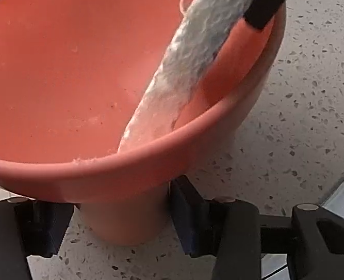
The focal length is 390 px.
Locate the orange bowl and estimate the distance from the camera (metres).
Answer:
(61, 69), 0.170 metres

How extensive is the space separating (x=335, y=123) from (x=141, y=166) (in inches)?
5.89

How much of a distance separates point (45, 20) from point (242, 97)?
0.11 meters

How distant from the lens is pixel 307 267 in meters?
0.07

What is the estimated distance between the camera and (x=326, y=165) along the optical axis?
0.611 ft

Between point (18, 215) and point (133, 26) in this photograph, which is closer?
point (18, 215)

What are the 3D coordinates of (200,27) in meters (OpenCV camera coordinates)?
(0.007, -0.026, 0.087)

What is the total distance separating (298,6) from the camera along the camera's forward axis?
248 mm

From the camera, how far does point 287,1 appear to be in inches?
9.90

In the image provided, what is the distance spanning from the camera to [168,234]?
0.17 metres

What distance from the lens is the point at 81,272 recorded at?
164mm

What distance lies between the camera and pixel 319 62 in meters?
0.22

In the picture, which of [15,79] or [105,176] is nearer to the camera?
[105,176]

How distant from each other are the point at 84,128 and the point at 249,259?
10.9 centimetres

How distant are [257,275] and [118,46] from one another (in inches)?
5.30

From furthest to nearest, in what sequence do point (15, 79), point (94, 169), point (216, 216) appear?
point (15, 79) → point (216, 216) → point (94, 169)

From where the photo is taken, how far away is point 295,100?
0.21 m

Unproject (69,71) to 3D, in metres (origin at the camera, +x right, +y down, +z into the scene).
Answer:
(-0.047, -0.031, 0.171)
